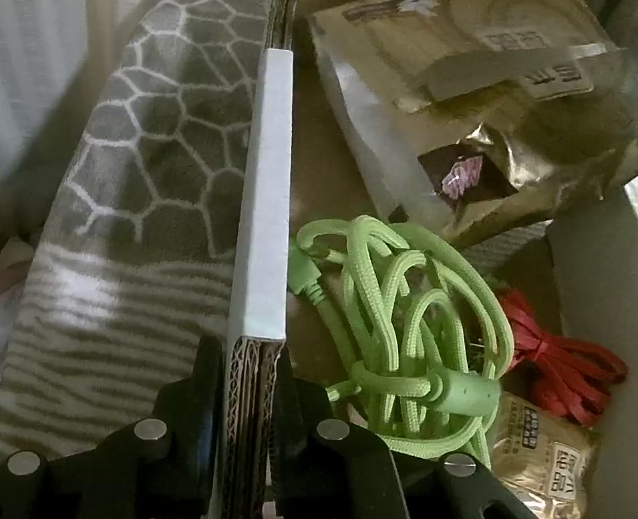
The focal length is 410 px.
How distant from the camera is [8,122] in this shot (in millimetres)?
284

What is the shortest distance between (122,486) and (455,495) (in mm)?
59

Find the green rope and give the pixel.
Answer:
(407, 324)

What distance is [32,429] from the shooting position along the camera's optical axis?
10.9 cm

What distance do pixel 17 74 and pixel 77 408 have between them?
12.12 inches

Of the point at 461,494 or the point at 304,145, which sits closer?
the point at 461,494

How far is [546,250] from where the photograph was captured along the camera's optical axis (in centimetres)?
24.4

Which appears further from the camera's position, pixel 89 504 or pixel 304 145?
pixel 304 145

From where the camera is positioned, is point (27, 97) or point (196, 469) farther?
point (27, 97)

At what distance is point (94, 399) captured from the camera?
0.12 metres

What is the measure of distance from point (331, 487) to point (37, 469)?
0.180 ft

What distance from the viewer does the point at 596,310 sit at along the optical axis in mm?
207

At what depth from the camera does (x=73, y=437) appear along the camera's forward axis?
0.373 feet

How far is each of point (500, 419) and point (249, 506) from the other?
12.5cm

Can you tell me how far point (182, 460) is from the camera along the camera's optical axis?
0.224ft

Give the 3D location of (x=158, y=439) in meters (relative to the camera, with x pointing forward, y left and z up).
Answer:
(0.069, 0.029, -0.035)

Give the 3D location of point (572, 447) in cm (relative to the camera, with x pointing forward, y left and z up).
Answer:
(15.2, -12.3, -8.5)

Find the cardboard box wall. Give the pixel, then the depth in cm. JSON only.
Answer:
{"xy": [247, 417], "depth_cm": 8.7}

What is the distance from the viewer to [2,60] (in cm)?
23.3
